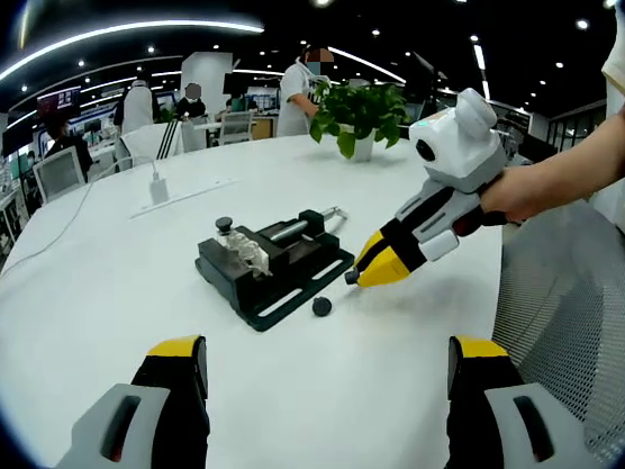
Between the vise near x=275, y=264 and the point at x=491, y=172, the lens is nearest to the point at x=491, y=172.
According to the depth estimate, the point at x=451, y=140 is 15.3 cm from the camera.
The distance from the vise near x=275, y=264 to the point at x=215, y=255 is 6.2 cm.
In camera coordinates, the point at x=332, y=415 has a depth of 12.8 cm.
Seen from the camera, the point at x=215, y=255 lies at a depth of 22.1 cm.
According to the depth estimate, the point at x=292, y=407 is 13.3 cm from the camera.
